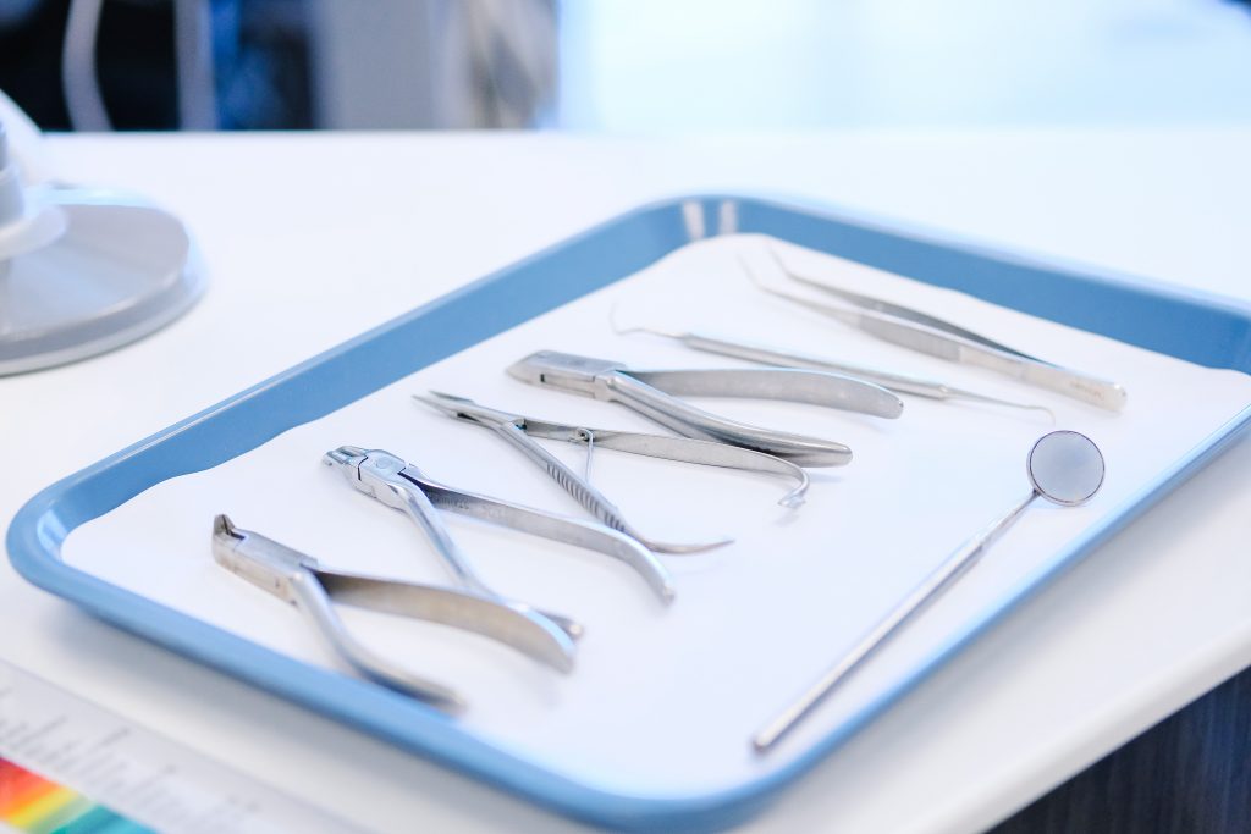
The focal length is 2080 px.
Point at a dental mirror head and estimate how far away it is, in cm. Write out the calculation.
Position in the image: (1065, 468)
Edge pixels: (1032, 448), (1098, 487)
Apparent size = sqrt((1098 - 1032)^2 + (487 - 448)^2) = 77 px
True size ≈ 2.2 cm
Distance = focal length * true size / apparent size = 2080 * 2.2 / 77 = 59.4 cm
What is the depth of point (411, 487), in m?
0.613
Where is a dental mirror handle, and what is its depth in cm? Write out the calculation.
Position in the image: (889, 625)
Edge pixels: (754, 747), (1037, 492)
Apparent size = sqrt((1037 - 754)^2 + (747 - 492)^2) = 381 px
True size ≈ 10.0 cm
Distance = focal length * true size / apparent size = 2080 * 10.0 / 381 = 54.6 cm
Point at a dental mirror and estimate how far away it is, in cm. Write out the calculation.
Position in the image: (1047, 476)
Edge pixels: (754, 749), (1092, 441)
Apparent size = sqrt((1092 - 754)^2 + (749 - 441)^2) = 457 px
True size ≈ 13.1 cm
Distance = focal length * true size / apparent size = 2080 * 13.1 / 457 = 59.6 cm
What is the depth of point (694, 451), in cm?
63.4
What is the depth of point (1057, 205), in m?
0.858
